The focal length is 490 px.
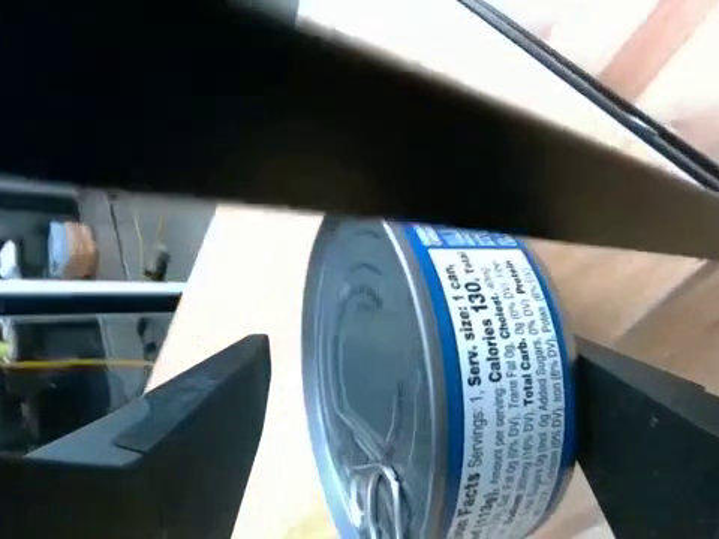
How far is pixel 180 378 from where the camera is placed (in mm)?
81

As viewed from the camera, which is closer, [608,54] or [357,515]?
[357,515]

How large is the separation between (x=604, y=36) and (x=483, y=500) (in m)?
0.155

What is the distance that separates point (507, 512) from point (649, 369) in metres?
0.038

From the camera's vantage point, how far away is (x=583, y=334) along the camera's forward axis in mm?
166

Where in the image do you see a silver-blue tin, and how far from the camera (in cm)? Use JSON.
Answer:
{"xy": [435, 373], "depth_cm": 8.8}

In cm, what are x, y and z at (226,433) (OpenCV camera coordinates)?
(-2.2, 2.7, 8.1)

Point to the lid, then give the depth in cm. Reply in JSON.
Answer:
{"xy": [360, 391], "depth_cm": 11.5}

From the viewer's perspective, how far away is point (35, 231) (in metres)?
3.541

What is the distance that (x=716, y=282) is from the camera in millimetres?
136

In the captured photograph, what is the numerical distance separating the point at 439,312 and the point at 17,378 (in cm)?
169.3

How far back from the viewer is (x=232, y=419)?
0.274 feet

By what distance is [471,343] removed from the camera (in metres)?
0.089

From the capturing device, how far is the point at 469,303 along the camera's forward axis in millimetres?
92

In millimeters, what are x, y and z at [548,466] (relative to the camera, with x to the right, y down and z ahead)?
(36, 38, 92)

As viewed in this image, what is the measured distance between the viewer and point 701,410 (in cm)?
6.7

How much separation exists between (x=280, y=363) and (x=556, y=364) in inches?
6.73

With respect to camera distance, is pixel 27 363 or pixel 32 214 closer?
pixel 27 363

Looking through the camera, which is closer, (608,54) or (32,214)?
(608,54)
